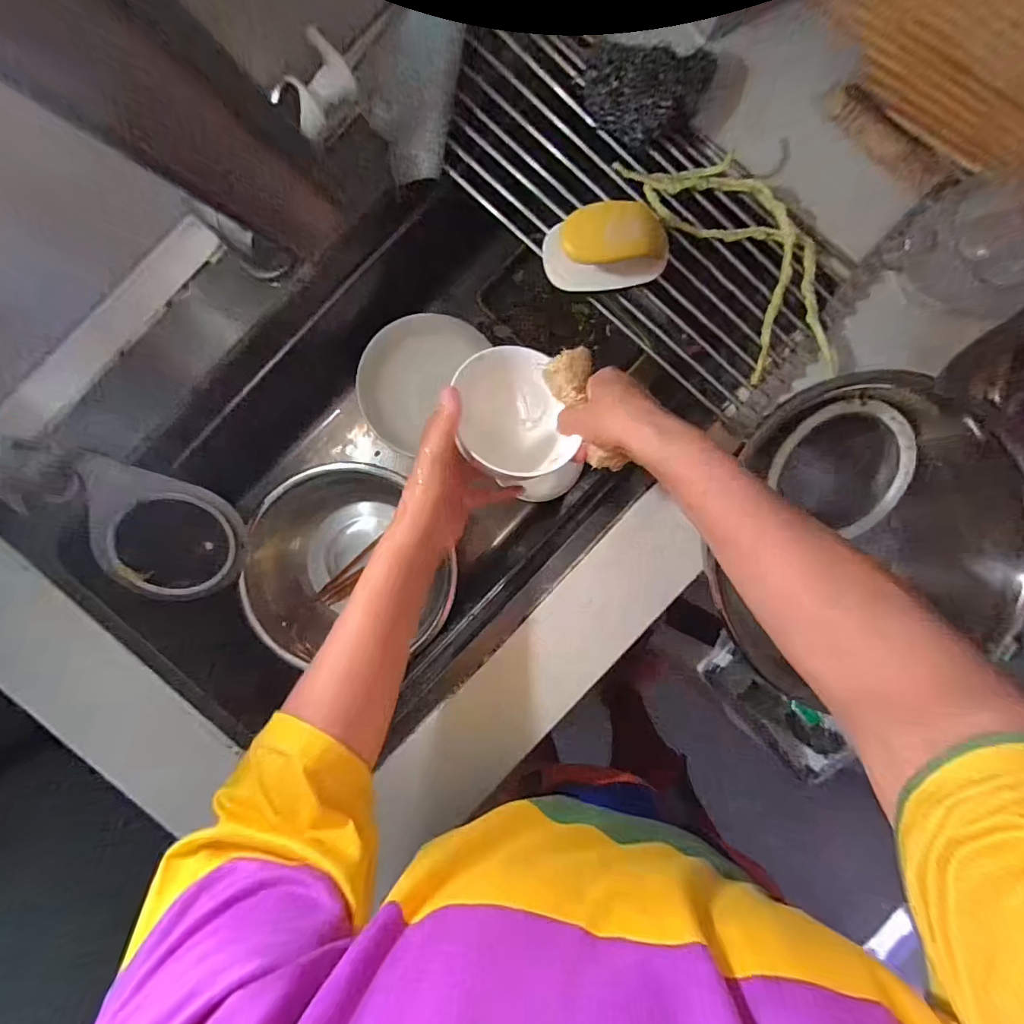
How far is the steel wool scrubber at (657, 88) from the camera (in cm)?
41.1
